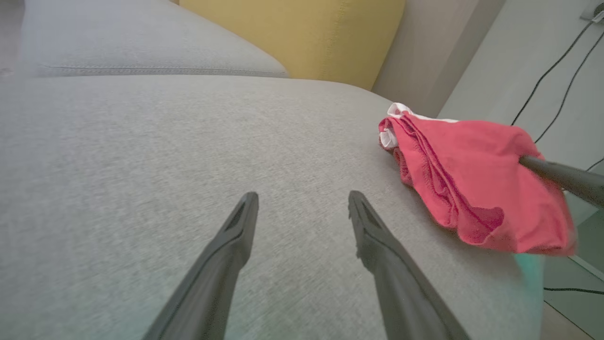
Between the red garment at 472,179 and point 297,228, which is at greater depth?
the red garment at 472,179
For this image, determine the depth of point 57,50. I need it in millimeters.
356 millimeters
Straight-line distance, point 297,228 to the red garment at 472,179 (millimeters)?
157 millimeters
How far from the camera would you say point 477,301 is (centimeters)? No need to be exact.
15 centimeters
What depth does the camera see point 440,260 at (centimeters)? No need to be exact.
17 centimeters
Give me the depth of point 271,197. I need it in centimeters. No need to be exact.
16 centimeters
